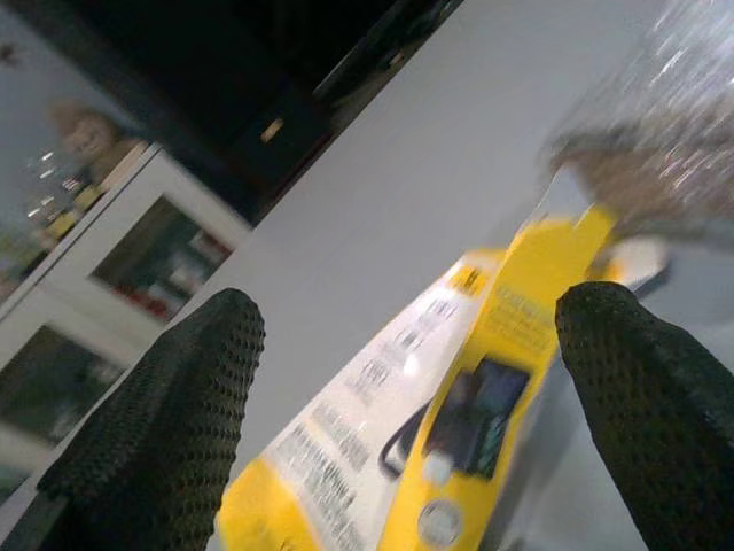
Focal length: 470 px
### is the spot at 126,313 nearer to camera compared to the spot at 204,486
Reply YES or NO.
NO

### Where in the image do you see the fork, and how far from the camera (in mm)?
No fork in view, so I can't say.

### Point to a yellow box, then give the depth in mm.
460,390, 164 millimetres

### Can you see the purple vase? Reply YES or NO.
NO

